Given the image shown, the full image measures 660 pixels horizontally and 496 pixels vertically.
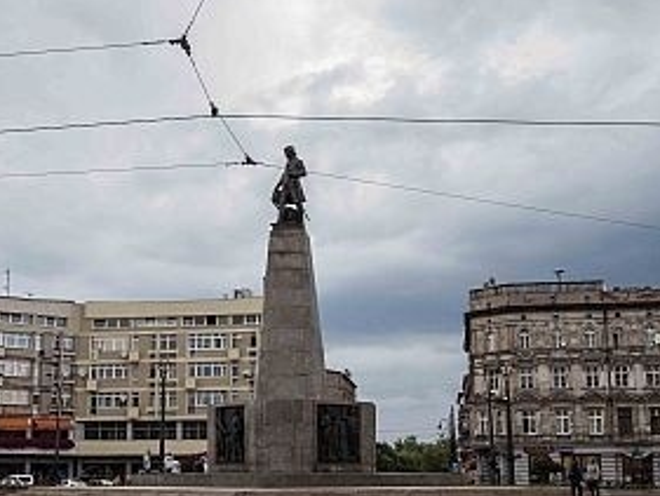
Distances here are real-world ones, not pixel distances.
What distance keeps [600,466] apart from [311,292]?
4660 cm

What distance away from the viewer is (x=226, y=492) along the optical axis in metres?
30.1

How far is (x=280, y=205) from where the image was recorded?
35.9 m

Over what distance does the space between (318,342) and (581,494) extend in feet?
29.2

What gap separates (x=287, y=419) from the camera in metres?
33.0

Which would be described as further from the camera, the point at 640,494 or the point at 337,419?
the point at 640,494

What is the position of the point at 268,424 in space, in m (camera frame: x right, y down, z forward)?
(-1.80, 5.18, 33.08)

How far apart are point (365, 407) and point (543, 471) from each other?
44.5 meters

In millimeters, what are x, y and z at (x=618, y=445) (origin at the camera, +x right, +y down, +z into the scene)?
(18963, 13034, 76056)

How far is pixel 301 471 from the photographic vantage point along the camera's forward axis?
32977 mm

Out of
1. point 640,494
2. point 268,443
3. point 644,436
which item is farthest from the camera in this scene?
point 644,436

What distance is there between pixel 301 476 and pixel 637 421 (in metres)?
49.5

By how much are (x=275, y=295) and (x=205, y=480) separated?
6.04m

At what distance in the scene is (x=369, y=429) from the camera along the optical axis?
34.3 metres

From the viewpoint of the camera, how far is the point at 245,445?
110 feet

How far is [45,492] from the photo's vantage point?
3878cm

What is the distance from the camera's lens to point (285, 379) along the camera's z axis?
113 feet

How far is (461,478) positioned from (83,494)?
1213 cm

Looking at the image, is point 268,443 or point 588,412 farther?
point 588,412

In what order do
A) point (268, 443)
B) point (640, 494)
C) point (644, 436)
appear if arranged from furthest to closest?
1. point (644, 436)
2. point (640, 494)
3. point (268, 443)

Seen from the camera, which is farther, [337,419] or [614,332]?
[614,332]

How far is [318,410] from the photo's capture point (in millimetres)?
33288

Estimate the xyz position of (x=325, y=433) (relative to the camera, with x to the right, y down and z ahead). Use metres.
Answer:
(-0.15, 5.49, 33.45)
